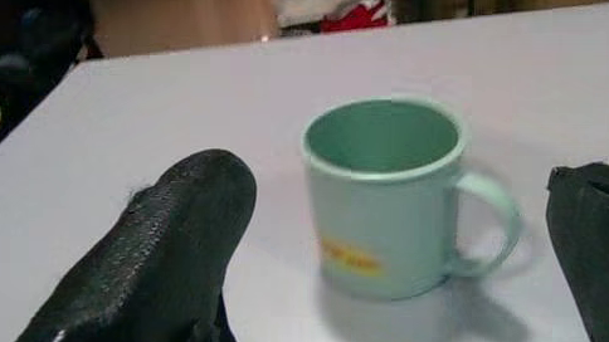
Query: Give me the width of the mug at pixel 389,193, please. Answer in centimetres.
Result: 8.8 cm
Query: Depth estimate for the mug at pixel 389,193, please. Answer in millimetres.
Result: 228 mm
